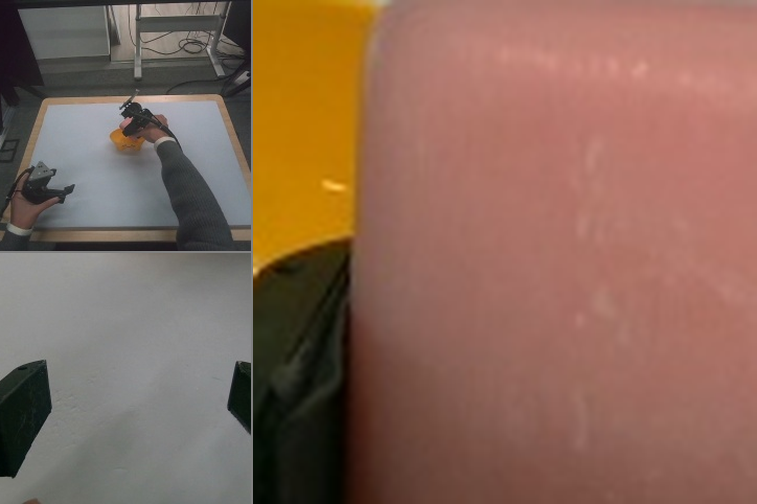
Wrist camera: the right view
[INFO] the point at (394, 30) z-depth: 68 millimeters
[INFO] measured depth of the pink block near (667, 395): 64 millimeters
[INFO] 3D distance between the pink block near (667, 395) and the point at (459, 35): 27 millimeters
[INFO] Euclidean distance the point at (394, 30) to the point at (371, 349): 22 millimeters
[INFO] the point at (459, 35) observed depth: 66 millimeters
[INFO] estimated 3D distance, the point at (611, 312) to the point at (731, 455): 12 millimeters
